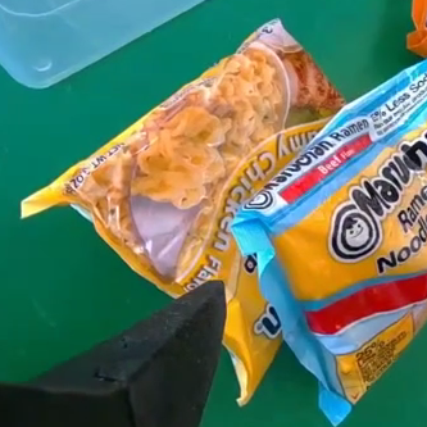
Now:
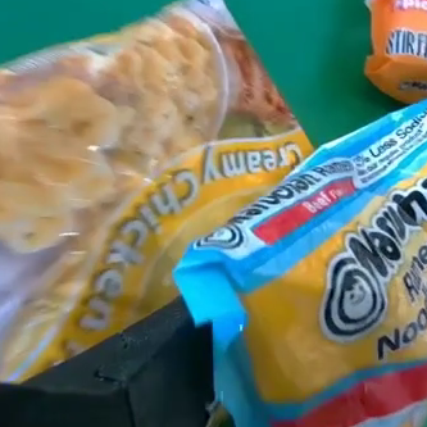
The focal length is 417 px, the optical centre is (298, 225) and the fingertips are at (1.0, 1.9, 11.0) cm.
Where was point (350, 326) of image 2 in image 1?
[353, 252]
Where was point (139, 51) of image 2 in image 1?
[230, 80]
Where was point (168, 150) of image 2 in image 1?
[254, 141]
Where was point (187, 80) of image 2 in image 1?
[261, 92]
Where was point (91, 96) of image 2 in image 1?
[206, 116]
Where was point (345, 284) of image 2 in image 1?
[346, 224]
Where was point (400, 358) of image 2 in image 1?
[398, 272]
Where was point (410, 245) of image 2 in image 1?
[413, 187]
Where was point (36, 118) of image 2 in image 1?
[179, 134]
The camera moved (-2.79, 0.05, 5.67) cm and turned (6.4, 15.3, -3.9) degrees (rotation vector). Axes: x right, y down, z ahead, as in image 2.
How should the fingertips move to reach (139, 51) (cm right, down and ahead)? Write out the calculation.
Same point in image 1: (230, 80)
Lens distortion: small
Without the rotation = (230, 80) rotated by (-6.4, -15.3, 3.9) degrees = (121, 113)
Parallax in y = 113 - 51 = 62 px
Pixels from centre = 113 - 225 = -112 px
Depth = (focal length * move down - pixels from centre * move ahead) / parallax = (417 * 0.05 - (-112) * 5.67) / 62 = (20.85 - (-635.04)) / 62 = 655.89 / 62 = 10.6 cm
Right of the camera = (x - centre x) * depth / focal length = (139 - 298) * 10.6 / 417 = -4.0 cm
Down from the camera = (y - centre y) * depth / focal length = (51 - 225) * 10.6 / 417 = -4.4 cm
From the fingertips = (right, down, depth) - fingertips = (-4.0, -4.4, 10.6) - (1.0, 1.9, 11.0) = (-5.0, -6.3, -0.4) cm
Between the fingers? no
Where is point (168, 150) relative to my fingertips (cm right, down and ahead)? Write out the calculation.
Same point in image 1: (254, 141)
Lens distortion: small
Without the rotation = (254, 141) rotated by (-6.4, -15.3, 3.9) degrees = (142, 178)
Parallax in y = 178 - 150 = 28 px
Pixels from centre = 178 - 225 = -47 px
Depth = (focal length * move down - pixels from centre * move ahead) / parallax = (417 * 0.05 - (-47) * 5.67) / 28 = (20.85 - (-266.49)) / 28 = 287.34 / 28 = 10.3 cm
Right of the camera = (x - centre x) * depth / focal length = (168 - 298) * 10.3 / 417 = -3.2 cm
Down from the camera = (y - centre y) * depth / focal length = (150 - 225) * 10.3 / 417 = -1.9 cm
From the fingertips = (right, down, depth) - fingertips = (-3.2, -1.9, 10.3) - (1.0, 1.9, 11.0) = (-4.2, -3.8, -0.7) cm
Between the fingers? no
